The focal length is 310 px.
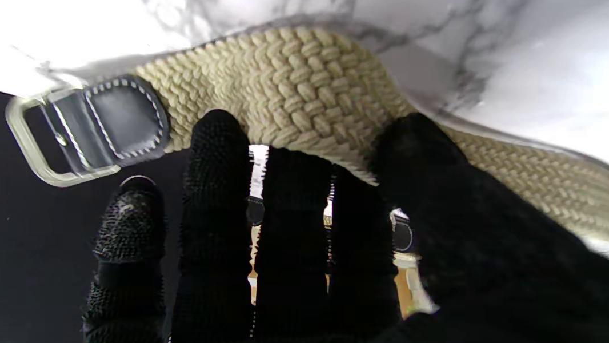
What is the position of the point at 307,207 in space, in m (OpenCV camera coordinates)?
(0.001, 0.011, 0.095)

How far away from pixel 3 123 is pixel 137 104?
0.366 ft

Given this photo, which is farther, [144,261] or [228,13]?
[144,261]

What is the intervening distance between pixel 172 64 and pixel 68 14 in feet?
0.11

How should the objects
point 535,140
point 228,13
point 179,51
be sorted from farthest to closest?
point 535,140 > point 179,51 > point 228,13

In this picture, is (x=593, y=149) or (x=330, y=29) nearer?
(x=330, y=29)

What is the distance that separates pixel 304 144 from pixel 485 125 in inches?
3.13

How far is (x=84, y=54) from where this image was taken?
4.40 inches

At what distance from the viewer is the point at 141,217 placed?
0.11m

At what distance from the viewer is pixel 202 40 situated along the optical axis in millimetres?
96

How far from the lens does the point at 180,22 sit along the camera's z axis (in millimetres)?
89

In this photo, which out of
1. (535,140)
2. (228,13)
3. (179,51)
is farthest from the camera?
(535,140)

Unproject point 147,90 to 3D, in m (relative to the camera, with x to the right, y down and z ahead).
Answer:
(-0.059, -0.031, 0.111)

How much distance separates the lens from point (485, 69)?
0.308 feet

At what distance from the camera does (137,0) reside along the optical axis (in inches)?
3.23

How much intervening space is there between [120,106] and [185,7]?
0.176 feet

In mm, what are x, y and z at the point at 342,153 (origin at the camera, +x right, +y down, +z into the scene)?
(10, -5, 88)

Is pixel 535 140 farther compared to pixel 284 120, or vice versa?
pixel 535 140

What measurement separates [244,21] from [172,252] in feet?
0.48

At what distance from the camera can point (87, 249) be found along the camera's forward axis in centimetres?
15.8

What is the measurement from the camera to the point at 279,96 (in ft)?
0.28

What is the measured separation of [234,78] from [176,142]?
0.04 metres

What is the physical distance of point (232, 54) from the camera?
94 millimetres
